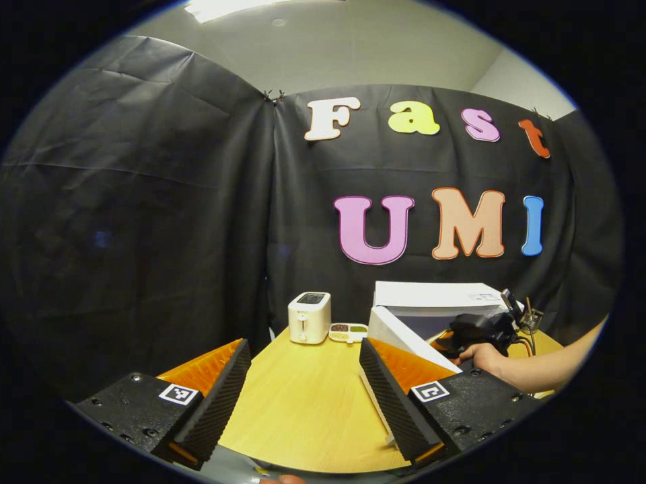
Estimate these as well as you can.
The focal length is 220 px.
<question>Which object lies further away from the lens, the toaster at column 309, row 316 or the door at column 403, row 337?</question>
<answer>toaster</answer>
<question>What's the distance from my viewpoint to the table at column 303, row 403? Answer in centimeters.</question>
<answer>34.1</answer>
<question>the depth at the spot at pixel column 360, row 136? Answer in centimeters.</question>
<answer>83.4</answer>
<question>Check which of the spot at pixel column 218, row 292 and the spot at pixel column 296, row 285 is farther from the camera.</question>
<answer>spot at pixel column 296, row 285</answer>
<question>What's the range from the camera to the spot at pixel column 250, row 129? Answer in centimeters.</question>
<answer>78.4</answer>
